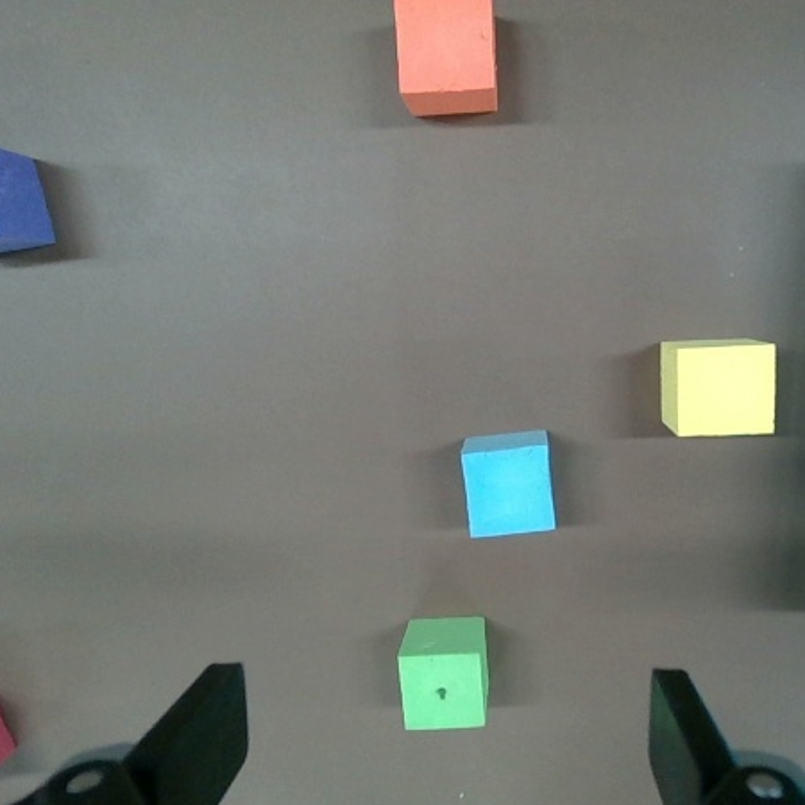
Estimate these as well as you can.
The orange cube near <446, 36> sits 0.392m from the gripper's fingertips.
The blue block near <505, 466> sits 0.312m from the gripper's fingertips.
